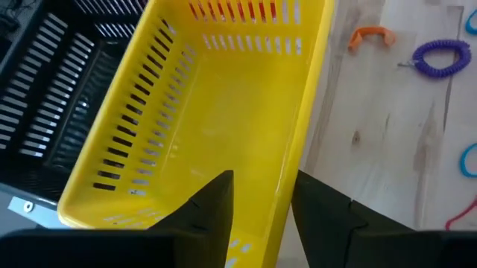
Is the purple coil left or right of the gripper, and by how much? Right: 239 millimetres.
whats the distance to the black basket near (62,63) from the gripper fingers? About 207 millimetres.
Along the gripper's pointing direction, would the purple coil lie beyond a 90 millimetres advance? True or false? True.
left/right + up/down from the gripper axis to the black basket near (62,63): Left: 164 millimetres, up: 44 millimetres.
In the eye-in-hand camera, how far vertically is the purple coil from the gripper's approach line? Up: 60 millimetres.
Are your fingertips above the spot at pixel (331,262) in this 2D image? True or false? True.
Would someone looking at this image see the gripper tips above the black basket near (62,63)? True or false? False.
